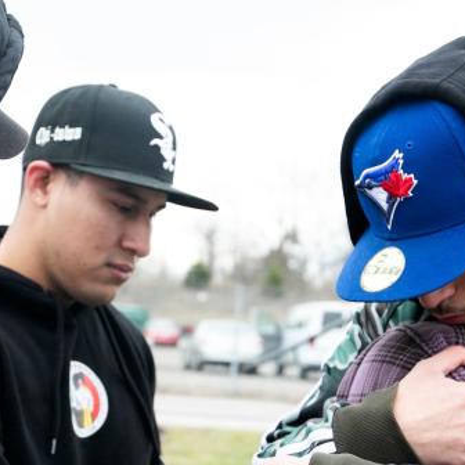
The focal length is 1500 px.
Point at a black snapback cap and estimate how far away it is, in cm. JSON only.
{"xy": [110, 139], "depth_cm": 214.0}
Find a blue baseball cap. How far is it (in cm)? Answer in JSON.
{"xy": [420, 204], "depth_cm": 151.9}
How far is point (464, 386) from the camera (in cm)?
149.5
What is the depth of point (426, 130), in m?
1.482
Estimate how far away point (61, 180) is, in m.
2.180
